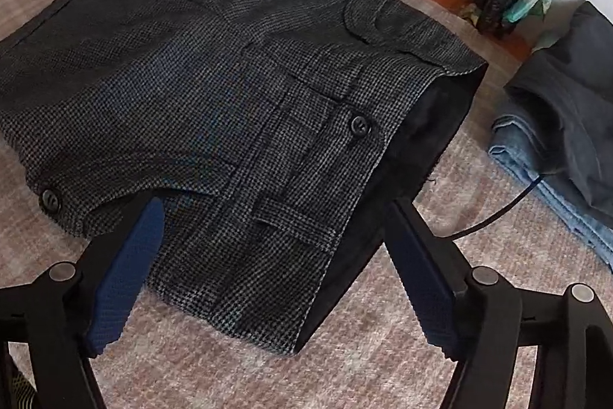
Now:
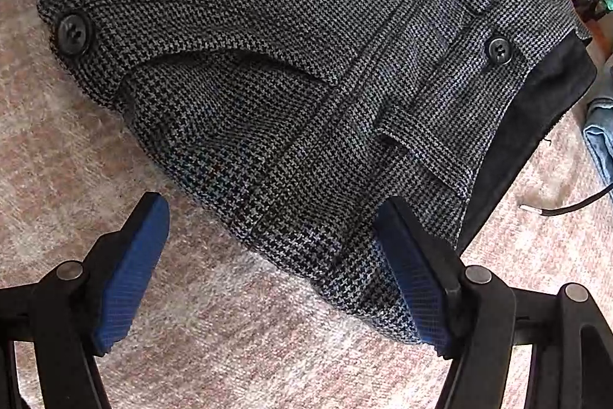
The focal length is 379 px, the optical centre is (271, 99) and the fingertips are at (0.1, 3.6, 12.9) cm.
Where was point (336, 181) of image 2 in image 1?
[219, 258]
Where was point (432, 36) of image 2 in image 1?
[298, 134]
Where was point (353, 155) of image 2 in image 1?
[233, 239]
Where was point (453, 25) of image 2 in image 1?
[318, 118]
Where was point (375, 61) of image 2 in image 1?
[249, 170]
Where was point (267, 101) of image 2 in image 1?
[173, 216]
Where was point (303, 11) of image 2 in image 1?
[194, 147]
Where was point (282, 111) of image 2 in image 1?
[182, 221]
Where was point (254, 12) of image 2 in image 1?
[159, 158]
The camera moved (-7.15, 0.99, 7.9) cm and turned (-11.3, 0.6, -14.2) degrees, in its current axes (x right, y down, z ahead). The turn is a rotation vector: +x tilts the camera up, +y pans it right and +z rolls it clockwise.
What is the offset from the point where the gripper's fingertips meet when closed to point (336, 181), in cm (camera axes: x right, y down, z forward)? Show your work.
Same point in image 1: (219, 258)
Lens distortion: too large to triangulate
Estimated depth: about 13.0 cm
Right of the camera = (x - centre x) * depth / focal length = (336 - 271) * 13.0 / 379 = 2.2 cm
Down from the camera = (y - centre y) * depth / focal length = (181 - 99) * 13.0 / 379 = 2.8 cm
Offset = (right, down, depth) - fingertips = (2.2, 2.8, 13.0) - (0.1, 3.6, 12.9) = (2.1, -0.8, 0.1) cm
Between the fingers? maybe
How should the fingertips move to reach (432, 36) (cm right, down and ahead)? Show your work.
Same point in image 1: (298, 134)
Lens distortion: too large to triangulate
Estimated depth: about 18.6 cm
Right of the camera: about 8.5 cm
Down from the camera: about -3.3 cm
Offset = (right, down, depth) - fingertips = (8.5, -3.3, 18.6) - (0.1, 3.6, 12.9) = (8.4, -6.9, 5.7) cm
Between the fingers? no
